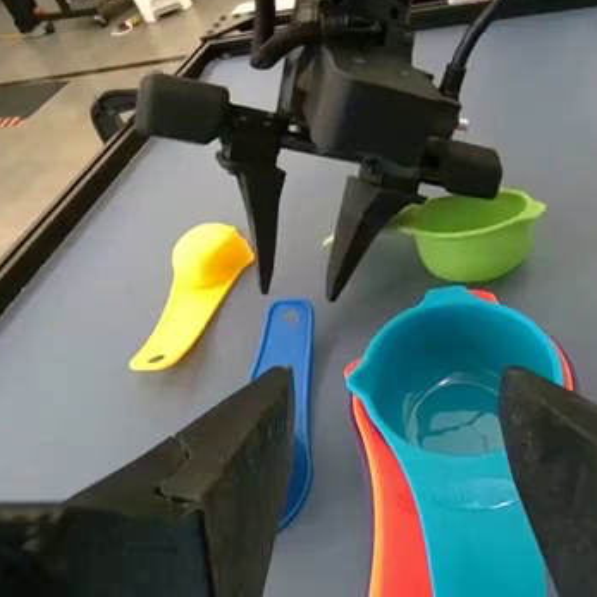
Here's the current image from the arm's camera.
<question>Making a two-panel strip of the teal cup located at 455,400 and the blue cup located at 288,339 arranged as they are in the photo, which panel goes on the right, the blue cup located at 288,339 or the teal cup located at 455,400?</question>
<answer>the teal cup</answer>
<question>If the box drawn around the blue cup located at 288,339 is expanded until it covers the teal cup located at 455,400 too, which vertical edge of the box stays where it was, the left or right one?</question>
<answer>left</answer>
